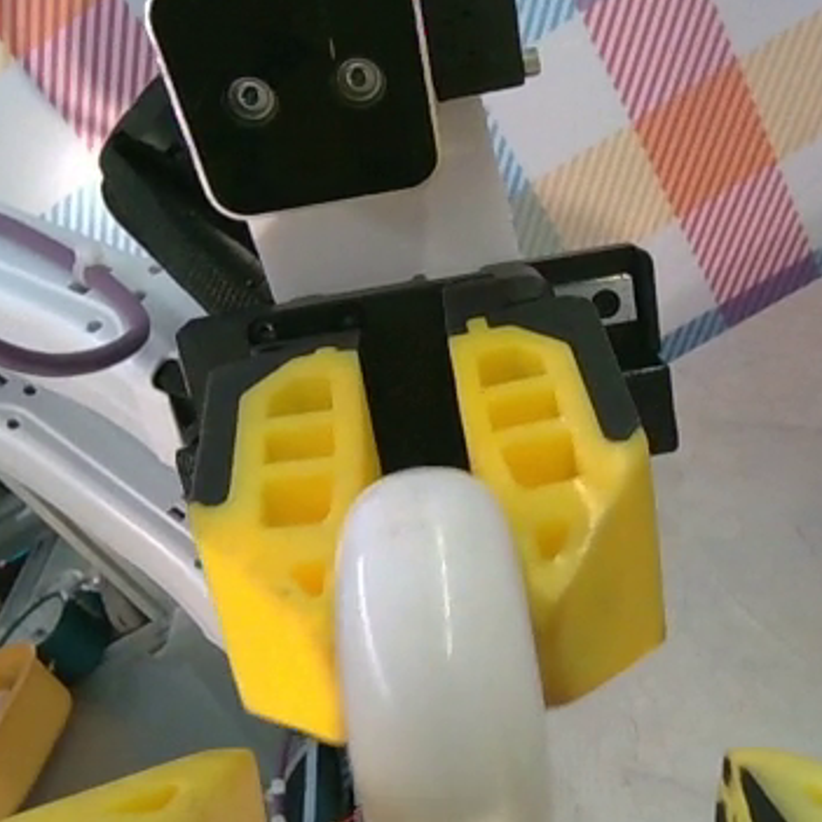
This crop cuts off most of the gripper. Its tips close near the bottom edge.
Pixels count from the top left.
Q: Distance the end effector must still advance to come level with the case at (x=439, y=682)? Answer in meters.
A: 0.006
